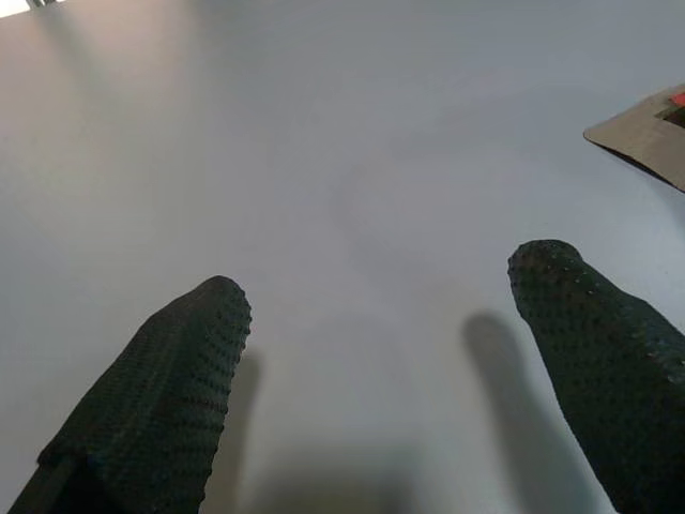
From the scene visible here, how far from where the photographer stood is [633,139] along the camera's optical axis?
170mm

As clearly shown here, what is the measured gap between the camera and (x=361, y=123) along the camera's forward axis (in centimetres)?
20.9

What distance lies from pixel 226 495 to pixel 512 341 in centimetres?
8.3

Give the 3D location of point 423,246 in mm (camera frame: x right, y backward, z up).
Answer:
(26, -148, 3)

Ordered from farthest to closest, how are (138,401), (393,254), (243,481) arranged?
(393,254) > (243,481) > (138,401)

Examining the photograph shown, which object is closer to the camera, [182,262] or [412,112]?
[182,262]

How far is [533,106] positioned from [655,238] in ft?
0.283

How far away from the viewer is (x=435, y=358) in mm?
120

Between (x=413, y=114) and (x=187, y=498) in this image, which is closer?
(x=187, y=498)

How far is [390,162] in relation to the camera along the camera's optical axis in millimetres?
184

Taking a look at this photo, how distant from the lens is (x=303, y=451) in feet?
0.357

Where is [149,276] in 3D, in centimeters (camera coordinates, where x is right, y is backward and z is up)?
(-7.2, -15.9, -0.8)

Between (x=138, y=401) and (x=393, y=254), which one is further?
(x=393, y=254)

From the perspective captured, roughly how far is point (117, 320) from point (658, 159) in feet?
0.660

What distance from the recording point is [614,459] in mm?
66

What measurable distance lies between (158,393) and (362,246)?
0.100 m

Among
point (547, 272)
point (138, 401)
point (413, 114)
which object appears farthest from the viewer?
point (413, 114)

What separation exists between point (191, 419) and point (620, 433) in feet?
0.213

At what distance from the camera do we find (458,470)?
0.100 meters

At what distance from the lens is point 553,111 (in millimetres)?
192

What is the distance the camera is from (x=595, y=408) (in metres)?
0.070

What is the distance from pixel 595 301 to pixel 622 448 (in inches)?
0.87

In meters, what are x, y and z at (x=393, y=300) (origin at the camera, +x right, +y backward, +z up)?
(0.014, -0.135, -0.014)
